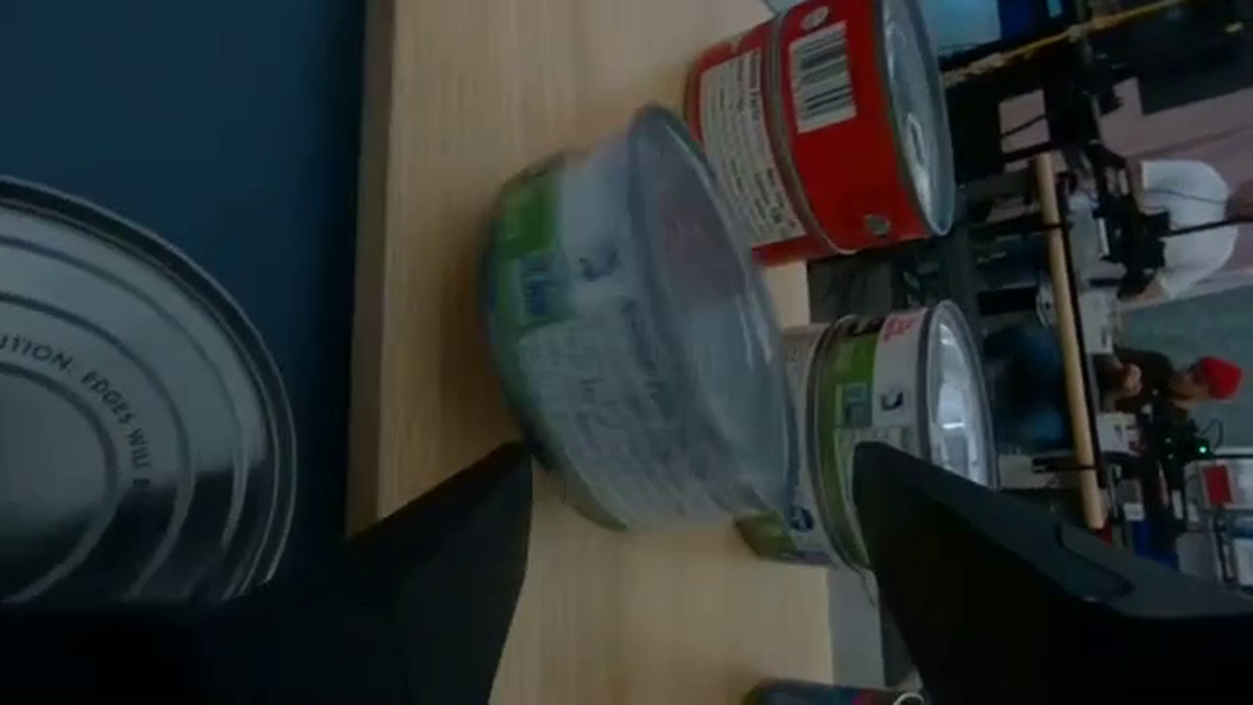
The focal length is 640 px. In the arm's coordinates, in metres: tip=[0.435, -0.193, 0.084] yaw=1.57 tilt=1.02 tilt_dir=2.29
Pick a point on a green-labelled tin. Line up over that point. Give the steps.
Green-labelled tin: at (627, 322)
Spot straight below the gripper: (666, 464)
Gap right in the picture ≈ -0.012 m
Gap up in the picture ≈ 0.023 m
Picture right, in the arm's axes = (cos(yaw), sin(yaw)) = (cos(1.57), sin(1.57)) = (0.001, 1.000)
Picture up, in the arm's axes = (-sin(yaw), cos(yaw)) = (-1.000, 0.001)
Move = gap right × picture right + gap up × picture up = -0.012 × (0.001, 1.000) + 0.023 × (-1.000, 0.001) = (-0.023, -0.012) m
New position = tip + move = (0.435, -0.193) + (-0.023, -0.012) = (0.412, -0.205) m
Distance to move = √((-0.023)² + (-0.012)²) = 0.026 m
Lined up before the move (within 0.02 m)? 0.026 ≥ 0.02, so no
